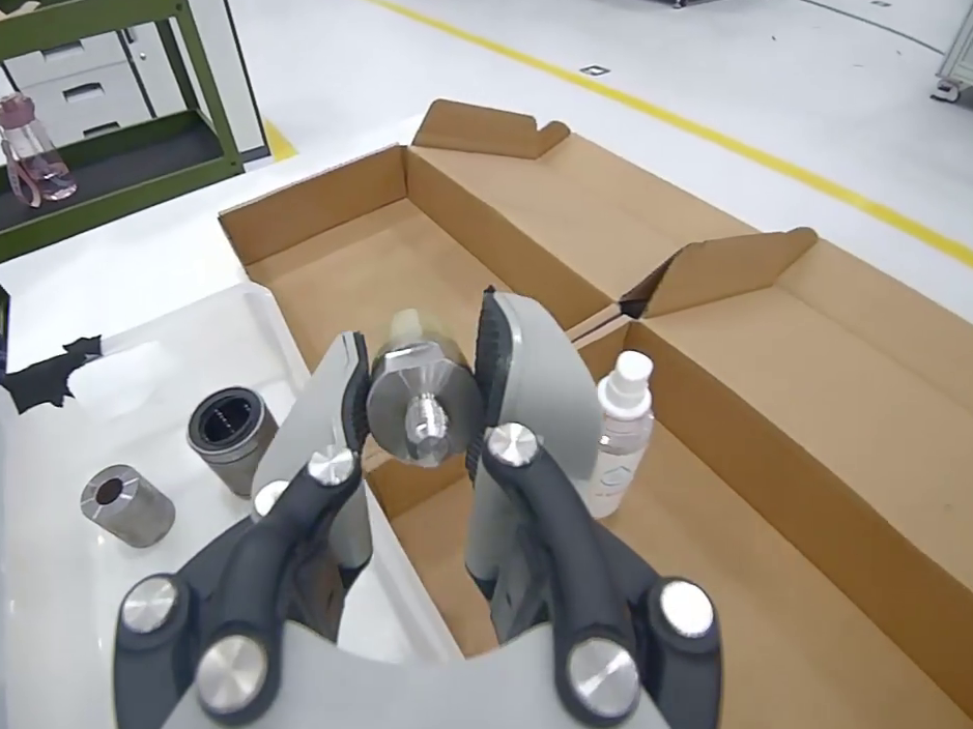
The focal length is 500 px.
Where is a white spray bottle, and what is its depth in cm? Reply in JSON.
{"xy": [619, 439], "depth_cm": 24.7}
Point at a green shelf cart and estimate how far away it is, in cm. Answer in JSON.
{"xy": [120, 165], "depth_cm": 109.2}
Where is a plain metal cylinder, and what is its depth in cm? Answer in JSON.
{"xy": [125, 505], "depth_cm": 30.3}
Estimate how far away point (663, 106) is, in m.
2.088
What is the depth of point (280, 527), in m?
0.077
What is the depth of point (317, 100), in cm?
232.1
